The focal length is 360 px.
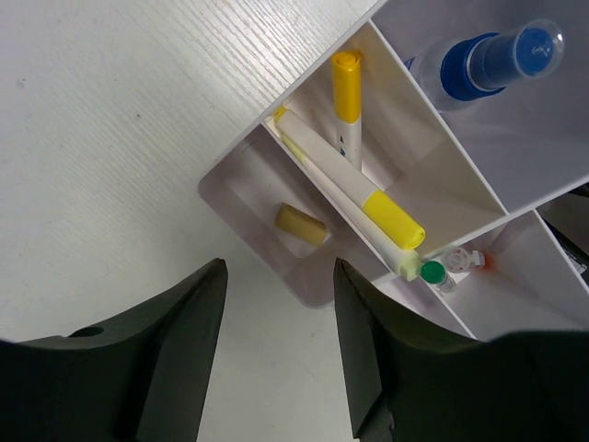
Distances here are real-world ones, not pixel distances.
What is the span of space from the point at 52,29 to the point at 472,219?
10.00 inches

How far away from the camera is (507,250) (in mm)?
205

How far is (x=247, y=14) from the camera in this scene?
0.713 ft

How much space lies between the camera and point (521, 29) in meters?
0.109

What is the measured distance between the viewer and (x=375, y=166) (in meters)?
0.245

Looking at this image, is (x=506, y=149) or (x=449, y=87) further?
(x=506, y=149)

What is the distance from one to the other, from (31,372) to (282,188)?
0.208 meters

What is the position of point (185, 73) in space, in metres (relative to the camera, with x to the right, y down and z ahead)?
(-0.068, -0.095, 0.223)

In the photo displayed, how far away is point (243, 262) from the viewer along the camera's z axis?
10.24 inches

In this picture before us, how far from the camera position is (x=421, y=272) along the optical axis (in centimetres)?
15.1

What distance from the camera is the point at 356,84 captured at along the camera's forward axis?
153 millimetres

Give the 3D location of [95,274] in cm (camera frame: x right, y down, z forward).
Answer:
(-14.1, 3.4, 25.3)

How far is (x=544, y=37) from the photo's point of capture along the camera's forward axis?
0.107 meters

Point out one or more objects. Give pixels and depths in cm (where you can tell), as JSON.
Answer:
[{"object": "red-tipped pen", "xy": [471, 261], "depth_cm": 25.7}, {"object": "blue-capped clear bottle", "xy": [488, 64]}, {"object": "yellow pen", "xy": [347, 92], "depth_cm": 15.5}, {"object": "yellow cap", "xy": [395, 219], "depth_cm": 16.1}, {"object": "green-capped marker", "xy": [433, 271], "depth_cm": 15.0}, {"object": "white bins", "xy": [241, 155], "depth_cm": 23.7}]

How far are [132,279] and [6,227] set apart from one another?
0.288 ft

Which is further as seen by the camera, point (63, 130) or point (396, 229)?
point (63, 130)

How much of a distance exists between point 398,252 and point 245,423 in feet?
0.733

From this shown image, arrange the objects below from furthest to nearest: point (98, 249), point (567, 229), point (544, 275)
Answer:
point (98, 249) → point (567, 229) → point (544, 275)
